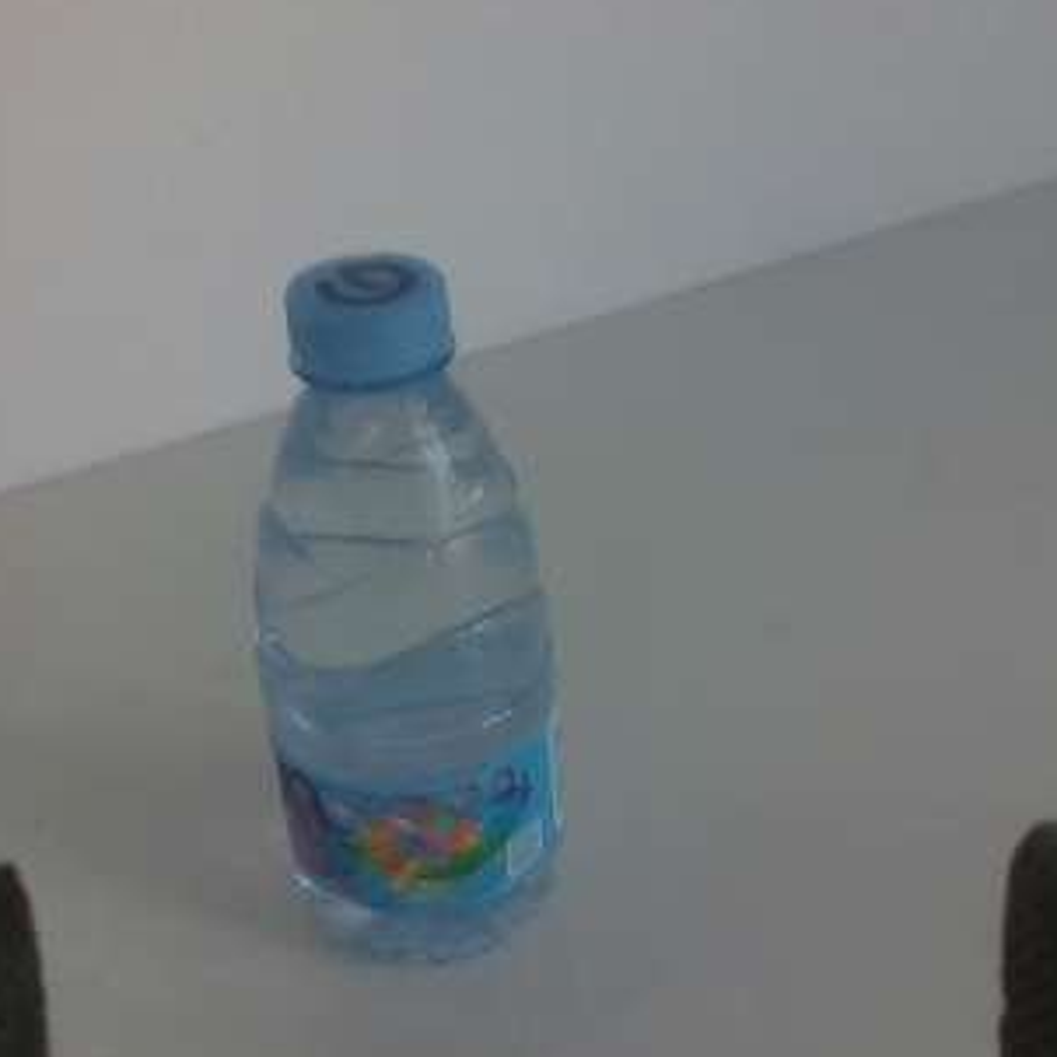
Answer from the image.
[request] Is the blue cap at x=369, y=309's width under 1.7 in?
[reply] yes
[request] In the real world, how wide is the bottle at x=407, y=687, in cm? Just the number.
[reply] 6.3
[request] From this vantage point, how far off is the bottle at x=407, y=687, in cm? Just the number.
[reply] 33.1
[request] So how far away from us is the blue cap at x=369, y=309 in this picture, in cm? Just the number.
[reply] 29.6
